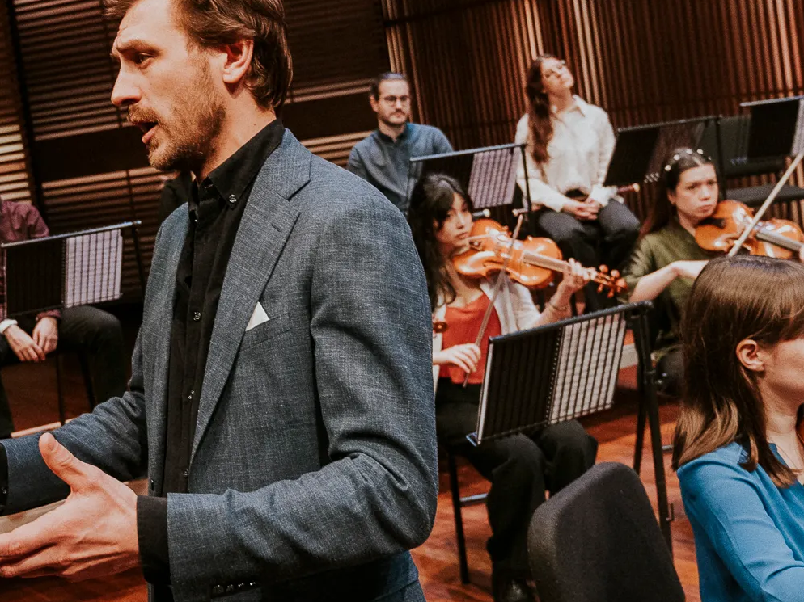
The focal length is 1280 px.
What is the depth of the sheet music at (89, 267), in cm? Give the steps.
Endpoints: (94, 230), (93, 303)
Actual size ≈ 29.1 cm
Size in the image = √((94 − 93)² + (303 − 230)²) = 73 px
Depth = focal length × actual size ÷ size in the image = 1280 × 29.1 ÷ 73 = 510.2 cm
